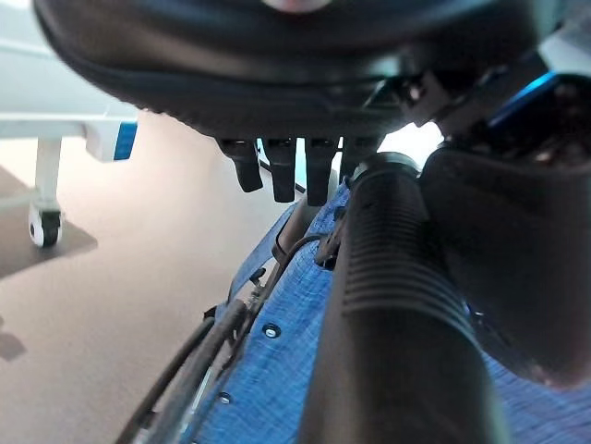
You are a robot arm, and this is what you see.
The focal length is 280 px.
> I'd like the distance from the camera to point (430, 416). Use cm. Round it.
4 cm, roughly.
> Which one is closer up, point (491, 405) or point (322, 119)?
Pretty sure it's point (491, 405).
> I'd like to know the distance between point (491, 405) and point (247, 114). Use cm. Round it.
I get 8 cm.
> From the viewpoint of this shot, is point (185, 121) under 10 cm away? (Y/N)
Y
